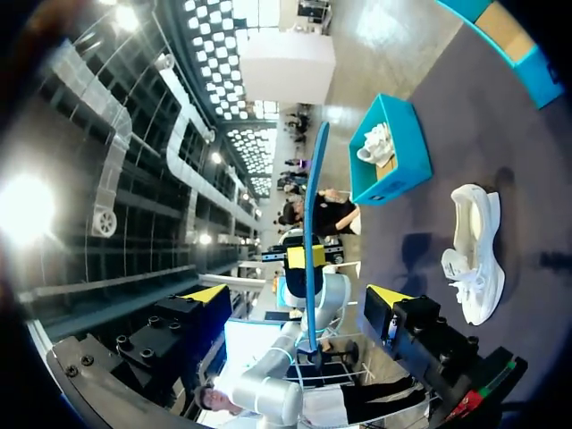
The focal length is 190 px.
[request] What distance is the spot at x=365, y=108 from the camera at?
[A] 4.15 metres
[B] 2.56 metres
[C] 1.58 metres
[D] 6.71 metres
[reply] [B]
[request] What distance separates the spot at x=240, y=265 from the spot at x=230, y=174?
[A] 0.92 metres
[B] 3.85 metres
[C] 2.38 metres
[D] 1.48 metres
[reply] [B]
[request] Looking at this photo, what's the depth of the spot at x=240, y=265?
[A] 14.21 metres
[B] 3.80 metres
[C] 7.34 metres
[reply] [C]
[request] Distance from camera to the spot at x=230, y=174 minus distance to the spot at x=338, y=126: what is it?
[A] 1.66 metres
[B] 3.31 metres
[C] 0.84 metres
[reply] [B]
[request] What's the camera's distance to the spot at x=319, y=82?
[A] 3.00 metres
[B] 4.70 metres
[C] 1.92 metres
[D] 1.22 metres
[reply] [B]
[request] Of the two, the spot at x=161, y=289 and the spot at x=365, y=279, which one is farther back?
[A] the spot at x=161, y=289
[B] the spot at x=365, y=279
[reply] [A]
